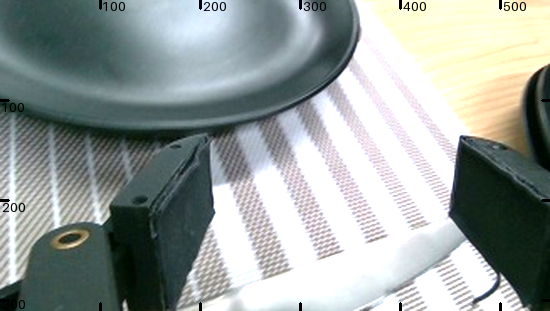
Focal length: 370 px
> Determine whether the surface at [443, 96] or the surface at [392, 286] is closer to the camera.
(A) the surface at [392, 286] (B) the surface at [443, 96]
A
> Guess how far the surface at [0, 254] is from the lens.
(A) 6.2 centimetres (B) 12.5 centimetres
B
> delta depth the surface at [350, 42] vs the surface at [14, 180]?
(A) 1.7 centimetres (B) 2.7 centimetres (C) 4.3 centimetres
C
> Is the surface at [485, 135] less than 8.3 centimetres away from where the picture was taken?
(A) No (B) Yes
A
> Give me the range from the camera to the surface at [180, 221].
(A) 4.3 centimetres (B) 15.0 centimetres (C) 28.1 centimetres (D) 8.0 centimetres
D
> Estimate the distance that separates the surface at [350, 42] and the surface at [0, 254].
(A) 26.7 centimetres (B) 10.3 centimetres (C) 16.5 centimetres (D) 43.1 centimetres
C
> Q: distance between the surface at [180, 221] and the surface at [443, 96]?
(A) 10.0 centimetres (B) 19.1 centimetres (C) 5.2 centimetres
B
